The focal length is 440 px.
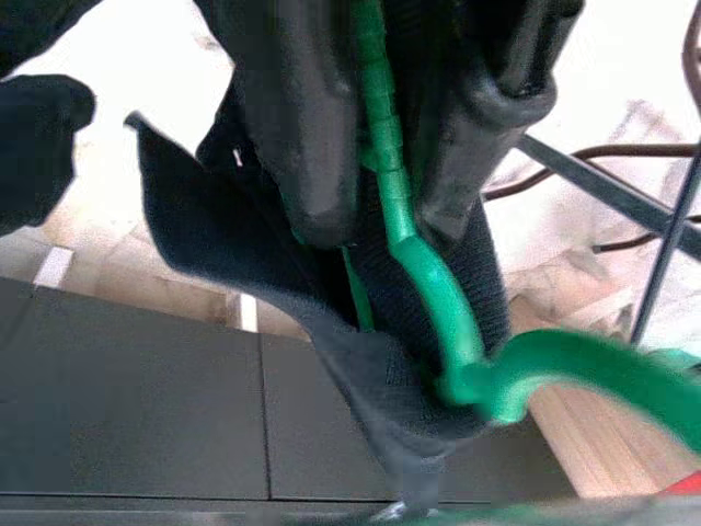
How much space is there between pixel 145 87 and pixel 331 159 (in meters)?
0.806

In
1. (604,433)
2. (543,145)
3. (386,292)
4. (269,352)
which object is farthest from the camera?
(604,433)

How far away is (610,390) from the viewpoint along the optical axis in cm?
6.2

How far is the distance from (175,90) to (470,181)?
80.6cm

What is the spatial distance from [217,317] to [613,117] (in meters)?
0.996

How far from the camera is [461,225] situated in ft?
0.252

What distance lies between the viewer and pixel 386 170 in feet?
0.229

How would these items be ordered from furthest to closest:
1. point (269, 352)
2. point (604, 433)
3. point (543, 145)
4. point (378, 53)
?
point (604, 433)
point (269, 352)
point (543, 145)
point (378, 53)

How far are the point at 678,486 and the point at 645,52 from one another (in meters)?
0.823

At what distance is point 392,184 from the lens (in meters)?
0.070

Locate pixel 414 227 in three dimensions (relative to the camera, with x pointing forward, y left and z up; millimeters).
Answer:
(75, -11, 8)

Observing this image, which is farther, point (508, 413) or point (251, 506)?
point (251, 506)

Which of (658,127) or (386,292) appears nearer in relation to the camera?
(386,292)

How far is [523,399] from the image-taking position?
0.236ft

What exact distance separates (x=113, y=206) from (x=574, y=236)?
1.113 metres

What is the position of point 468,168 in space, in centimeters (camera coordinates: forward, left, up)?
(6.4, -1.7, 1.6)

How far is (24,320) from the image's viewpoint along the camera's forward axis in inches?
24.44

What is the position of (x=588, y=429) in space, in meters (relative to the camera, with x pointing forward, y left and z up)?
(1.073, -0.589, -0.381)

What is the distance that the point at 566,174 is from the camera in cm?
45.9

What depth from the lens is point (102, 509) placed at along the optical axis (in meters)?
0.490

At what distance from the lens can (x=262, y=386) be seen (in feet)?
2.470

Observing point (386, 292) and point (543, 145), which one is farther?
point (543, 145)
